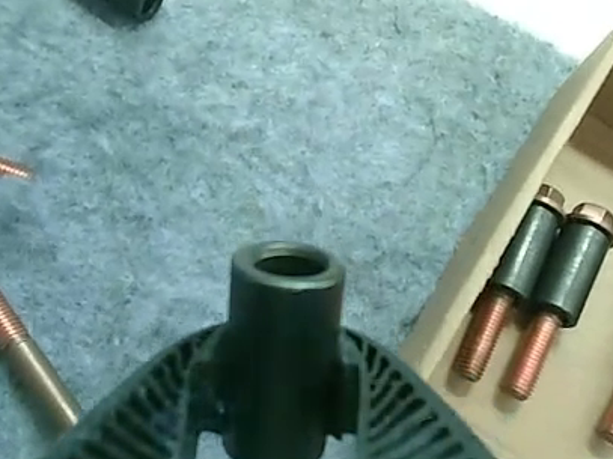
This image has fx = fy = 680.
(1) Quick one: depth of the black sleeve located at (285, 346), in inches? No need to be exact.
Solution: 4 in from the camera.
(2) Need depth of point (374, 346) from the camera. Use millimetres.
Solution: It's roughly 116 mm from the lens.
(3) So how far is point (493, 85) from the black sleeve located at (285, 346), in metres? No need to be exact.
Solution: Straight line: 0.20 m.
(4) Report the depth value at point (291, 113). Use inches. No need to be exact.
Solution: The camera is 10 in from point (291, 113).
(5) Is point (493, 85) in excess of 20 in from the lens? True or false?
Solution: false
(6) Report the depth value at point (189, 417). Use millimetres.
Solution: Looks like 102 mm.
